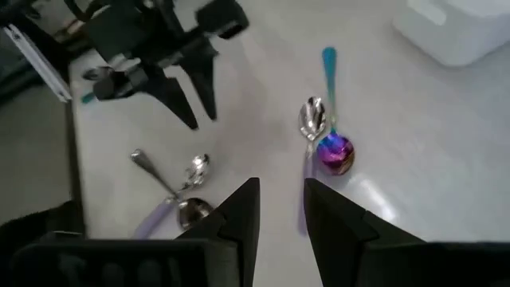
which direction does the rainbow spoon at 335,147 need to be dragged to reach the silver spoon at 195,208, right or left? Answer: left
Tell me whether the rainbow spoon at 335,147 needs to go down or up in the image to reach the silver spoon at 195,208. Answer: down
